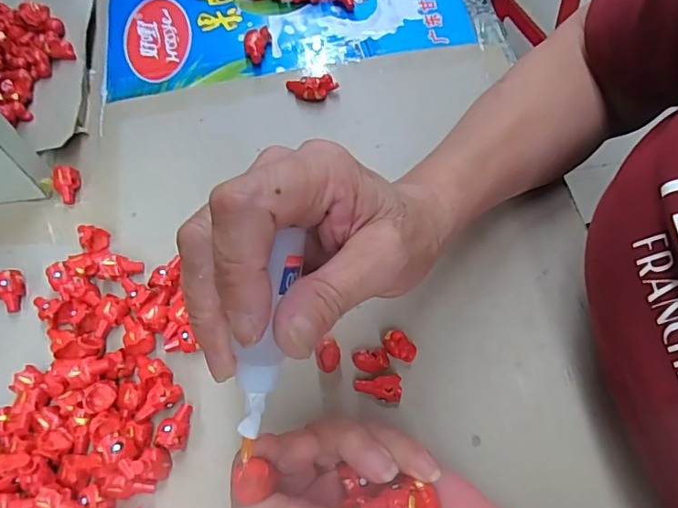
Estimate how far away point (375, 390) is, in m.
0.28
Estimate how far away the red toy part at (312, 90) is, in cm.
38.3
